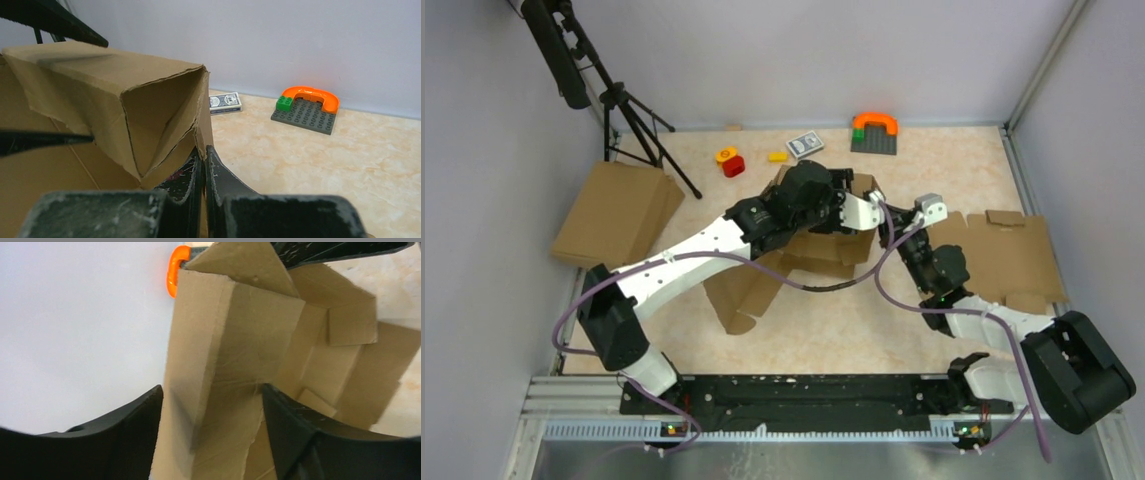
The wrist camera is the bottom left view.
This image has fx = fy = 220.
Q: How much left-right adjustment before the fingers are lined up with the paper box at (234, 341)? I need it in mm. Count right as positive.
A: +10
